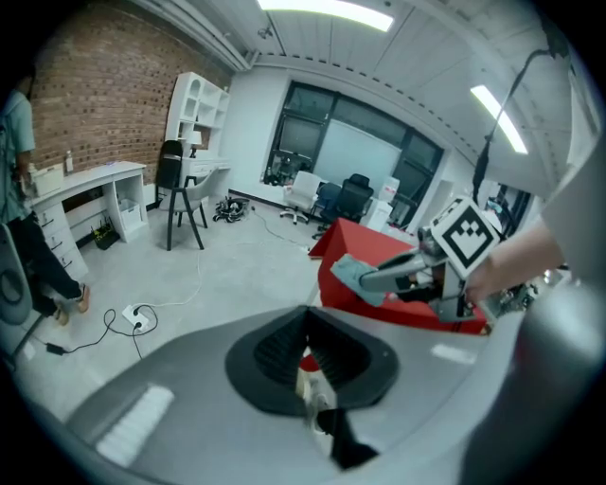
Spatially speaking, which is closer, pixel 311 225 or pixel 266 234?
pixel 266 234

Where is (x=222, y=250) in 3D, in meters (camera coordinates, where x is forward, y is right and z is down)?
(1.355, -0.858, 0.154)

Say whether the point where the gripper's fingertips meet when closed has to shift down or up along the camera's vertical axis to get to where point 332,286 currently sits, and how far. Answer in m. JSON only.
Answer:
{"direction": "down", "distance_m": 0.130}

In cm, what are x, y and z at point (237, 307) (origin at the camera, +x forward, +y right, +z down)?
(92.0, -49.3, 52.3)

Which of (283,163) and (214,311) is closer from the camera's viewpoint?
(214,311)

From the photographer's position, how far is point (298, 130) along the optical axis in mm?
2530

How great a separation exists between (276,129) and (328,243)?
9.052ft

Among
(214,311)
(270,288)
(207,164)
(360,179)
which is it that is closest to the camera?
(214,311)

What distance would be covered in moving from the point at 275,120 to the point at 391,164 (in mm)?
2509

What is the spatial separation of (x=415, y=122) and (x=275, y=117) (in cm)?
270.7

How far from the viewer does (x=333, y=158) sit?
2675mm

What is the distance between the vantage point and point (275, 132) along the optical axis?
2.44 metres

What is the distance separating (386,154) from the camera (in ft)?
8.29

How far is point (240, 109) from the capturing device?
198.4 cm

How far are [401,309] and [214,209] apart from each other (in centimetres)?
245.1

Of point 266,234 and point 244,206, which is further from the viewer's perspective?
point 244,206

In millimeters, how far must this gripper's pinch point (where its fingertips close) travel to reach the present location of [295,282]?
1280

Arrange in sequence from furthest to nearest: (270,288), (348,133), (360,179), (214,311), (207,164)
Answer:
(348,133) → (360,179) → (207,164) → (270,288) → (214,311)

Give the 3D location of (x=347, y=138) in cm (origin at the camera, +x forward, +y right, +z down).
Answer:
(248.2, 84.4, -194.7)

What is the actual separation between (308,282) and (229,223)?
4.372 feet

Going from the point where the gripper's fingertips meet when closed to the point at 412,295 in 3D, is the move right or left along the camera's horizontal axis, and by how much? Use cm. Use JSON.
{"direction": "right", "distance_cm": 16.1}

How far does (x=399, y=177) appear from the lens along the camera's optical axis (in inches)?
105.70

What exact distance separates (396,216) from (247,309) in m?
3.57

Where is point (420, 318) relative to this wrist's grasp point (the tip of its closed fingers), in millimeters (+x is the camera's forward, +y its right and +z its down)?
(198, 324, 185)

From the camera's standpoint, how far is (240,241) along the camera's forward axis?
1590 mm

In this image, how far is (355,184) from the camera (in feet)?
7.00

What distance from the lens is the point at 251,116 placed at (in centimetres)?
207.4
